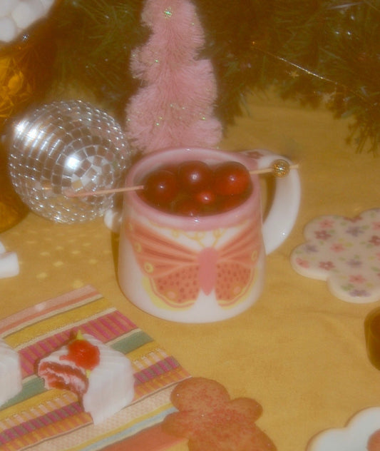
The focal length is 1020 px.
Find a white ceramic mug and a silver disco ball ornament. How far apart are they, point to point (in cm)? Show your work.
White ceramic mug: at (201, 243), depth: about 62.7 cm
Silver disco ball ornament: at (67, 160), depth: about 70.3 cm
Offset across the image: about 10.8 cm
Depth offset = 70.3 - 62.7 = 7.6 cm
Straight-line distance = sqrt(offset across the image^2 + depth offset^2) = sqrt(10.8^2 + 7.6^2) = 13.2 cm
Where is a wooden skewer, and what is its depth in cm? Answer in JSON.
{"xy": [140, 188], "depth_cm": 64.4}
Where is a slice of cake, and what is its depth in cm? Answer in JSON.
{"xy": [90, 375], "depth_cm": 58.6}
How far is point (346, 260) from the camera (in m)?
0.723
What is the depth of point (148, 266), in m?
0.643
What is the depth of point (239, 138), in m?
0.896
